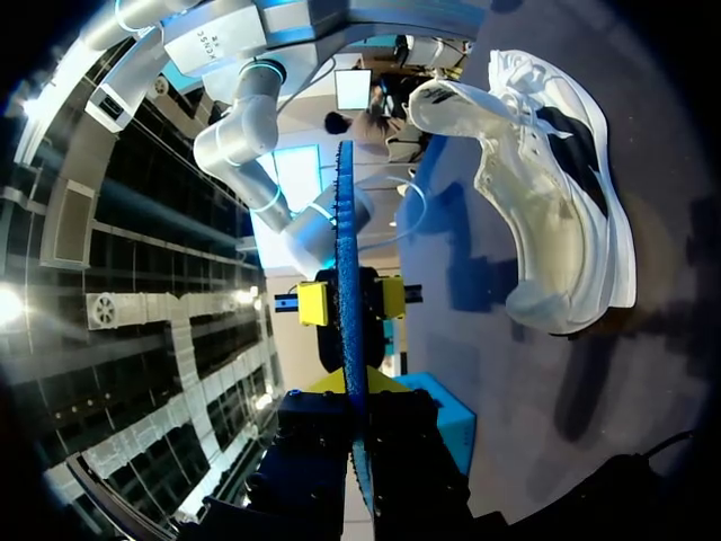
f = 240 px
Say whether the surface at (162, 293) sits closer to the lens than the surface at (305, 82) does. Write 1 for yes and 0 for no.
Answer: 0
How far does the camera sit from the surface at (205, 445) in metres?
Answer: ~3.80 m.
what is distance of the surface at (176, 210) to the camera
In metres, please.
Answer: ~3.98 m.
